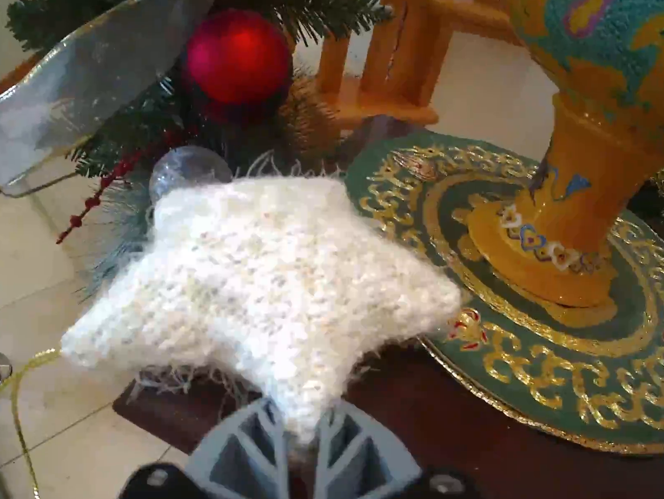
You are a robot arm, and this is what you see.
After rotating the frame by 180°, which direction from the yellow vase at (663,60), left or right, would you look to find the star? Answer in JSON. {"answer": "right"}
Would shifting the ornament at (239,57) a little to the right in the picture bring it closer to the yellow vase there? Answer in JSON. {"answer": "yes"}
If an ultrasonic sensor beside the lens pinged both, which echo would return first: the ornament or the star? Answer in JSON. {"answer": "the star"}
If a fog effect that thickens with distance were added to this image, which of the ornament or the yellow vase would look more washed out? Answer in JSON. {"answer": "the ornament"}
